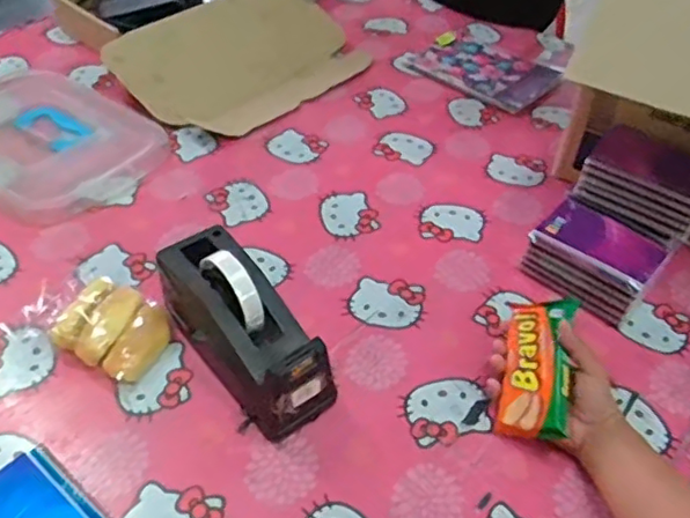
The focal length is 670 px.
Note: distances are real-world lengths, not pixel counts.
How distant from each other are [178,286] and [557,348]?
0.362 m

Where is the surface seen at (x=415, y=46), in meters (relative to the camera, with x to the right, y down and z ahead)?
(0.122, -0.371, 1.169)

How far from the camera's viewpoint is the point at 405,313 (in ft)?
2.410

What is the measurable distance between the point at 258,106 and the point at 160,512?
66.6 centimetres

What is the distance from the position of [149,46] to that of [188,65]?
0.061m

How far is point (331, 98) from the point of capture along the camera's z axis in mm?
1049

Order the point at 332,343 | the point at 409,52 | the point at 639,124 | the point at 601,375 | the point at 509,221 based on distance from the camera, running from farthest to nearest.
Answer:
the point at 409,52
the point at 509,221
the point at 639,124
the point at 332,343
the point at 601,375

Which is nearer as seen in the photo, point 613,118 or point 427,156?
point 613,118

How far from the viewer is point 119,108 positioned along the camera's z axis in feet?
3.193

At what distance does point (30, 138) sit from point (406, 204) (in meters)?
0.524

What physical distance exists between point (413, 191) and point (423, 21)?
50.1cm

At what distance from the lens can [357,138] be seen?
0.973 metres

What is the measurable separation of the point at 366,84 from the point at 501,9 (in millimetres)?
506

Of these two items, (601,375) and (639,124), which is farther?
(639,124)

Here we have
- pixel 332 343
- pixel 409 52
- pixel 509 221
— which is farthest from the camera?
pixel 409 52

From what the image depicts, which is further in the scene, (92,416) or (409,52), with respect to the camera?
(409,52)

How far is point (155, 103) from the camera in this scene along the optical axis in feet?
3.266

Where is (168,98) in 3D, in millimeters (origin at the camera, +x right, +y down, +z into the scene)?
(-266, -241, 1009)

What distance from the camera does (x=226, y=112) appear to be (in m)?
1.025

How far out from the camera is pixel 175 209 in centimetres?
84.3

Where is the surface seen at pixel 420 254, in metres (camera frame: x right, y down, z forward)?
(0.091, -0.005, 0.804)

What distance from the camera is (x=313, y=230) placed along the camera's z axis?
82.8 cm

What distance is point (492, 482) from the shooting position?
0.601m
